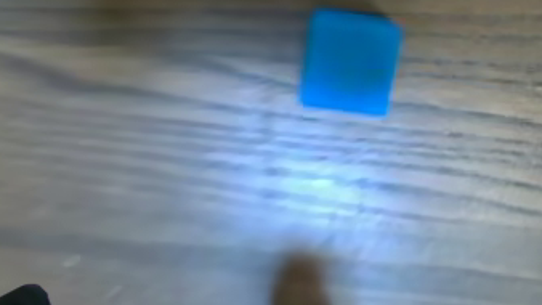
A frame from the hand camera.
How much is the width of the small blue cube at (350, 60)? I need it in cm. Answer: Around 2.7 centimetres.
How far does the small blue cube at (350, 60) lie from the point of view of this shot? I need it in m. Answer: Around 0.147 metres.
